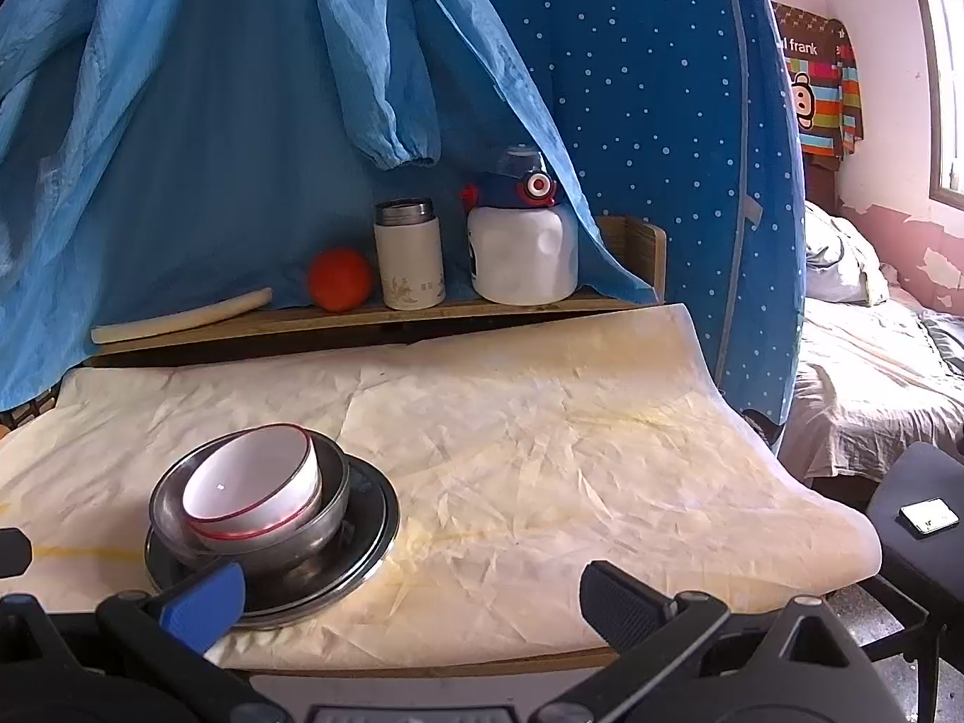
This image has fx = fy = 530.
Prompt: The orange fruit at (340, 279) is the goal; which way does the steel bowl at (305, 541) move relative to the camera: farther or closer?
Response: Farther.

Prompt: With an aperture of 9 centimetres, is the gripper wide enough for the orange fruit at (340, 279)?
Response: Yes.

Prompt: For moving the orange fruit at (340, 279) to the steel bowl at (305, 541), state the direction in the image: up or down.
Response: Down.

